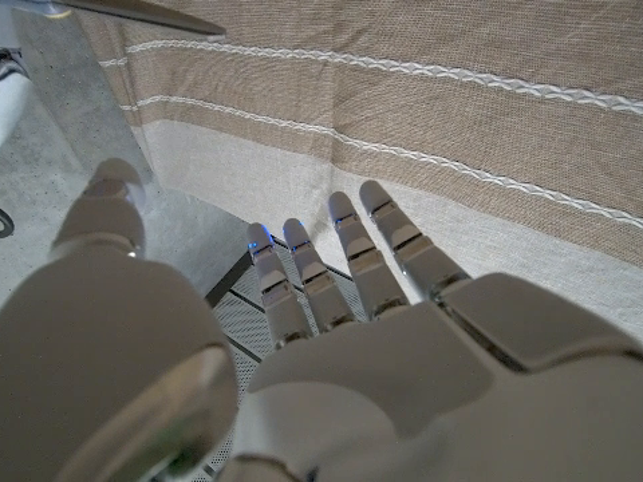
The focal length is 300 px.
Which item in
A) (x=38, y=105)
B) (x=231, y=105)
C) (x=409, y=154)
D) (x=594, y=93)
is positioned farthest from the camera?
(x=38, y=105)

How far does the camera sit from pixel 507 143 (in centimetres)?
39.7

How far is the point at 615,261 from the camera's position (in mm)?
408

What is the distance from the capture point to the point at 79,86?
0.750 meters

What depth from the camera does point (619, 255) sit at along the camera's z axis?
401 mm

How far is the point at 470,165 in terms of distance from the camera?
0.432 meters

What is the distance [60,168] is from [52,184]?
0.148 feet

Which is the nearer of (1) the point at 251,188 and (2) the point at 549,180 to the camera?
(2) the point at 549,180

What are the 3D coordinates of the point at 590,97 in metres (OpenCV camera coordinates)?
(0.280, -0.138, 0.335)

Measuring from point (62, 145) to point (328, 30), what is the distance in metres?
0.776

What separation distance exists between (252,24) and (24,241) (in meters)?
0.802

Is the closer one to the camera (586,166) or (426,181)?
(586,166)

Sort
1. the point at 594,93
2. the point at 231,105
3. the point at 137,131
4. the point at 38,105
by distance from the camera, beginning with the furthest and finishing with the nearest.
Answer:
the point at 137,131 → the point at 38,105 → the point at 231,105 → the point at 594,93

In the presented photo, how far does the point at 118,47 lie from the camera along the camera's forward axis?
2.278 ft

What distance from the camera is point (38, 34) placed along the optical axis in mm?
655

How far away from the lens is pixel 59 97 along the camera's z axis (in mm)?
724

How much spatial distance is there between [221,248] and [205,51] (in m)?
1.023

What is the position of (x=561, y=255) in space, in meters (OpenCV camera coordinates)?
(0.334, 0.019, 0.438)

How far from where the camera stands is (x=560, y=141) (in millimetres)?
368

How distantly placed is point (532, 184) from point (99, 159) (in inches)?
40.92

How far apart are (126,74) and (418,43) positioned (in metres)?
0.727

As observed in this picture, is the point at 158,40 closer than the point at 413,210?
No

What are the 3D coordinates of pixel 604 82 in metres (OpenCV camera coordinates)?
(0.284, -0.146, 0.323)
